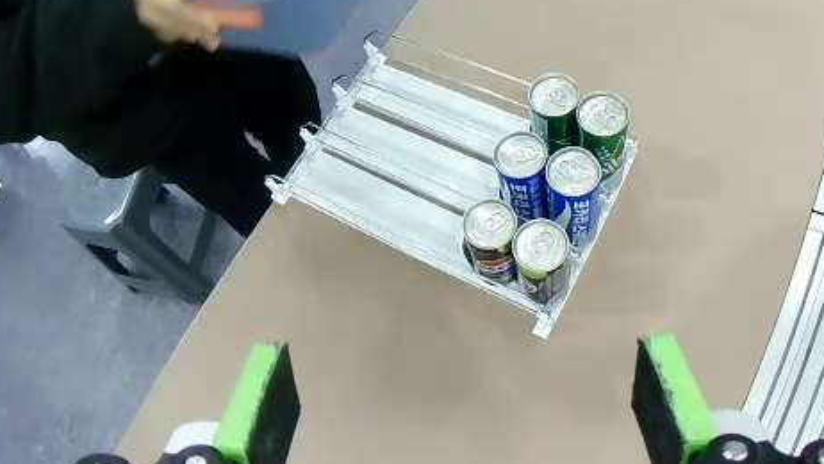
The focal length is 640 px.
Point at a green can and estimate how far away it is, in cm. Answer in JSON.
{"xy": [603, 115], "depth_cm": 61.1}
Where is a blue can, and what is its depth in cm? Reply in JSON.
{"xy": [521, 154], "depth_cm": 60.3}
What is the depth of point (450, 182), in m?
0.753
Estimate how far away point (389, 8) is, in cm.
217.0
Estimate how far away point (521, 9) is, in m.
0.871
